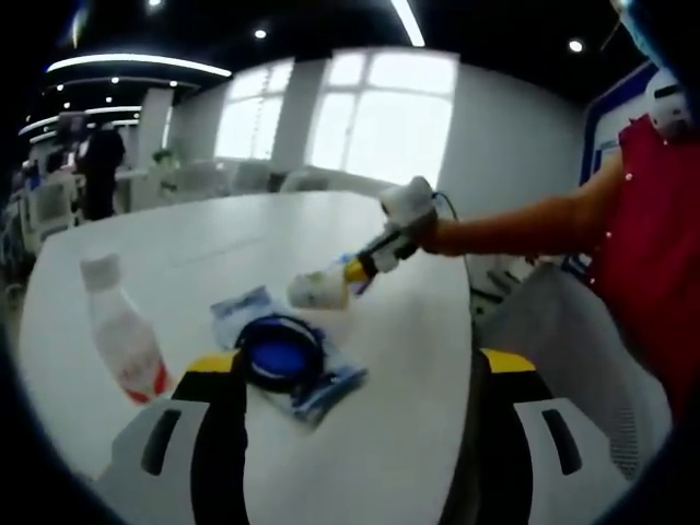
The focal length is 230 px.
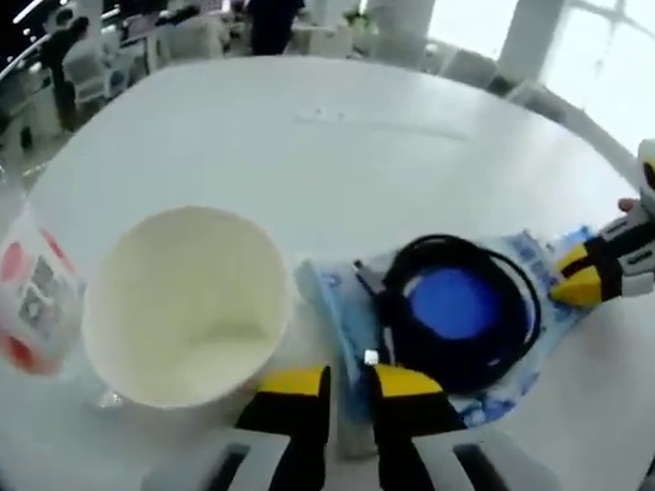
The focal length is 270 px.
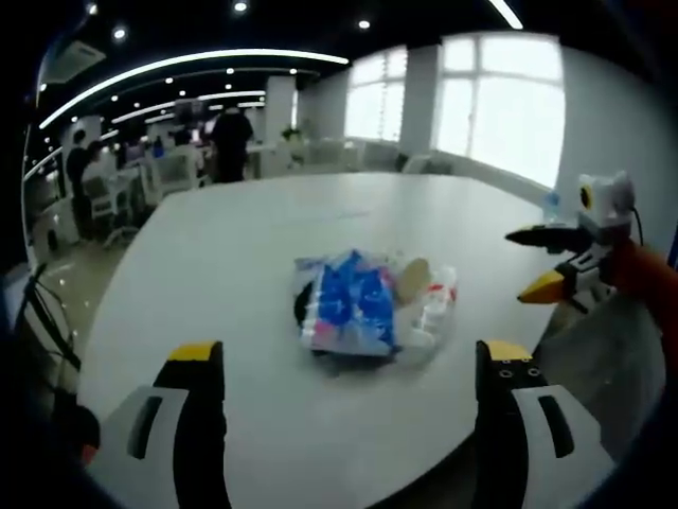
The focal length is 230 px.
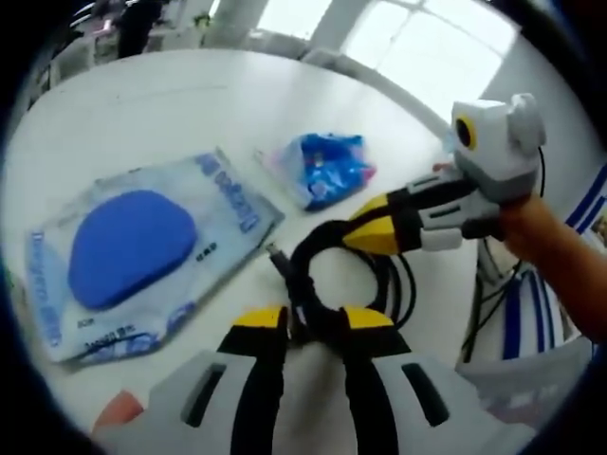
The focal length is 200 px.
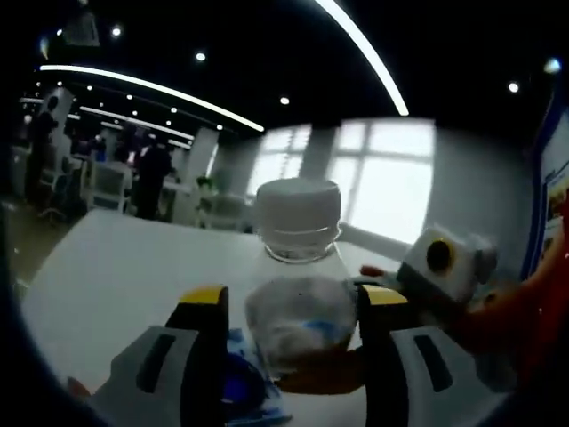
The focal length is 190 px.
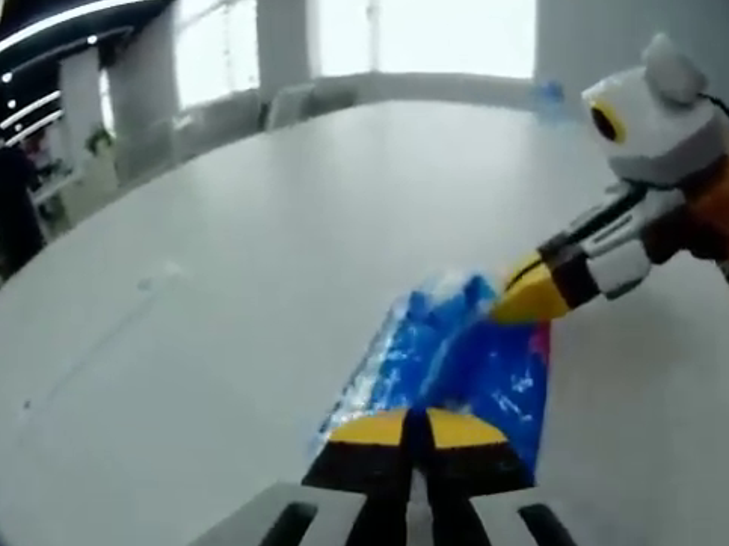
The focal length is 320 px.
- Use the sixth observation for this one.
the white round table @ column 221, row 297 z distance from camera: 25.9 cm
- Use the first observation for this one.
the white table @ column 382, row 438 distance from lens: 18.2 cm
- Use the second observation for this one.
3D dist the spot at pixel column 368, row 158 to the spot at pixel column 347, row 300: 19.0 cm
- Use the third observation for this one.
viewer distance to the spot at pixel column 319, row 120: 515.6 cm
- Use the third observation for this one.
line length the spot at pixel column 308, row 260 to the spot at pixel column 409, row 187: 87.2 cm
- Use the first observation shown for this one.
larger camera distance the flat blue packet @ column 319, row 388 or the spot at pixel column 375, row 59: The spot at pixel column 375, row 59
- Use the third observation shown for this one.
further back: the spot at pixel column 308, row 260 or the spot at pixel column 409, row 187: The spot at pixel column 409, row 187
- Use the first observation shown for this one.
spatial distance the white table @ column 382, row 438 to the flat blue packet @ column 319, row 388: 8.5 cm
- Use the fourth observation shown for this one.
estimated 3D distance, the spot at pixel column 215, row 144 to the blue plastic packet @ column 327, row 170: 12.8 cm
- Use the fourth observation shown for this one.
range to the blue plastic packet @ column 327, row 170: 21.2 cm
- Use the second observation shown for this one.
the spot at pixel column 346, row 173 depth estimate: 25.8 cm
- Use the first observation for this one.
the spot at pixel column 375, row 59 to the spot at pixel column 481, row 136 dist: 166.5 cm
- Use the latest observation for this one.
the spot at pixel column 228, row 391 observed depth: 17.9 cm
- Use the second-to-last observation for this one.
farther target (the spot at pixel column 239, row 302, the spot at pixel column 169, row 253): The spot at pixel column 169, row 253
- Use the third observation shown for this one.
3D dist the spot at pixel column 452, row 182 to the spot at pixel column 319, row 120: 493.3 cm
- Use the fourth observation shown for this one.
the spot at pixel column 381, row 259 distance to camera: 17.8 cm
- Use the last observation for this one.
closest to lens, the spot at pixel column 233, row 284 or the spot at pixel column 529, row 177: The spot at pixel column 233, row 284
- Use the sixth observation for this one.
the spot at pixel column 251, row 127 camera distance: 217.1 cm
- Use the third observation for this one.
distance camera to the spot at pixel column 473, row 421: 16.4 cm
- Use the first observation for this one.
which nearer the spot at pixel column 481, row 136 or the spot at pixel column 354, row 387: The spot at pixel column 354, row 387
